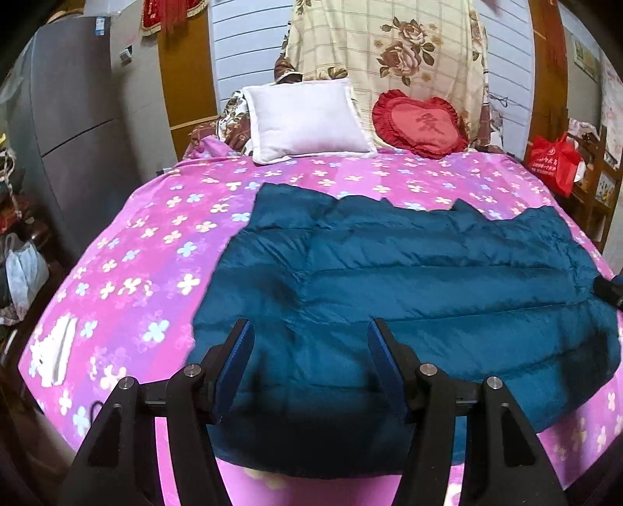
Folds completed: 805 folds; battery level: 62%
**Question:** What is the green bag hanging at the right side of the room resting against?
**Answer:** The bag on the right is red, not green, and it hangs by a wooden piece of furniture.

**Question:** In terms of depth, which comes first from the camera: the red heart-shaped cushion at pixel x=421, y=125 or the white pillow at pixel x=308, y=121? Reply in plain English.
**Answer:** Pretty sure it's the white pillow.

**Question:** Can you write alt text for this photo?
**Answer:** Two black grippers reach toward a teal quilted item spread out on a pink floral bed.

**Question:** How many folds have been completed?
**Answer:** 805 folds have been completed.

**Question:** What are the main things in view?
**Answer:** A bed with a floral sheet, a puffy quilted item, a white pillow, a red ruffled cushion, a red bag, a grey cabinet-like appliance and black gripper jaws.

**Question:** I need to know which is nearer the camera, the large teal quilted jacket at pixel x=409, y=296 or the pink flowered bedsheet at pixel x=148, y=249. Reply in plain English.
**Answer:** It looks like the large teal quilted jacket is nearer.

